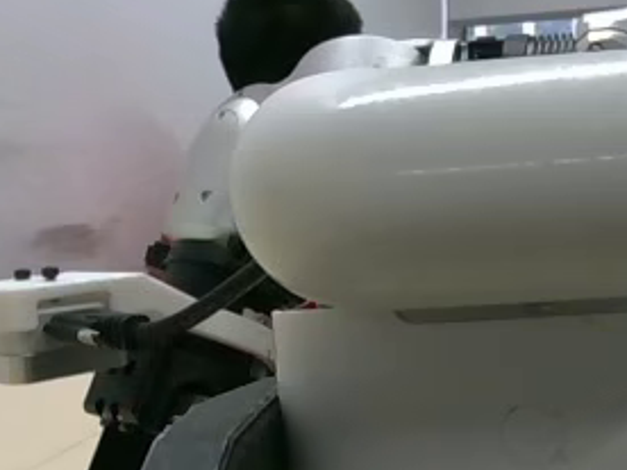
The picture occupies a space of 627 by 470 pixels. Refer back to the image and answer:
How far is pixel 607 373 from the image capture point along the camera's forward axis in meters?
0.082

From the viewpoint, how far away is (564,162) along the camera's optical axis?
7.4 cm

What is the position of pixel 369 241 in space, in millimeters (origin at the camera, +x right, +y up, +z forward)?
(5, -1, 79)

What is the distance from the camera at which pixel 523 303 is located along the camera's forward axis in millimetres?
82

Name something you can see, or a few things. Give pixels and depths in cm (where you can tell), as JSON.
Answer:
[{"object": "person", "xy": [291, 14]}, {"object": "case", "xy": [528, 353], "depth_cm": 8.4}]

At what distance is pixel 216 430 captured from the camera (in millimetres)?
86

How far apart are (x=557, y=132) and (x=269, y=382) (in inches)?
1.75

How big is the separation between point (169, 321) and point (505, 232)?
20.8cm

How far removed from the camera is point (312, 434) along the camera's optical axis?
0.090 m

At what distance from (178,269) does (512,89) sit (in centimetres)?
26.6

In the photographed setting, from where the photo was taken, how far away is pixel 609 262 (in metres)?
0.076

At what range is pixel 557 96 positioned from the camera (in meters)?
0.076

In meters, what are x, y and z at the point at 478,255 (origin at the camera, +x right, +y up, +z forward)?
(0.014, -0.002, 0.077)

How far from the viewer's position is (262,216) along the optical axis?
8.2 centimetres
